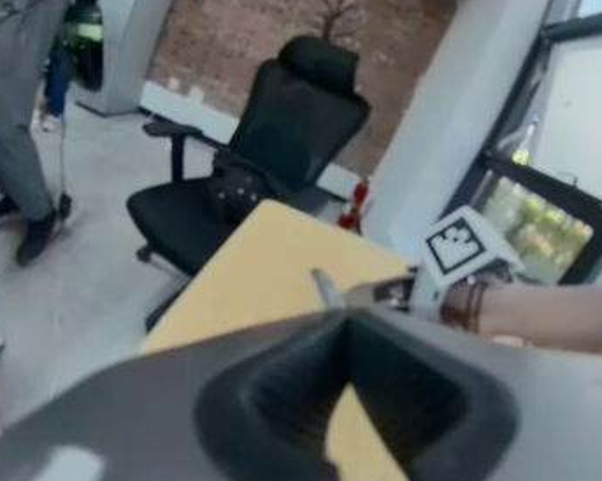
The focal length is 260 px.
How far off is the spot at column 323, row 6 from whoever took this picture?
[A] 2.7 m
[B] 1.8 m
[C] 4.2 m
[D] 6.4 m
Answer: B
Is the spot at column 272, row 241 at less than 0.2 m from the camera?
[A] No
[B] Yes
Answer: A
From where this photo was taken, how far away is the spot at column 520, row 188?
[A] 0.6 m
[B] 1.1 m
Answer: B
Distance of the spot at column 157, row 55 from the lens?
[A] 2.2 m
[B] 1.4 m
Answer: A
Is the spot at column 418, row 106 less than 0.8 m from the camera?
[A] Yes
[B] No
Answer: B
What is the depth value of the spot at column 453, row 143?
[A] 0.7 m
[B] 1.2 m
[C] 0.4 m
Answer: B
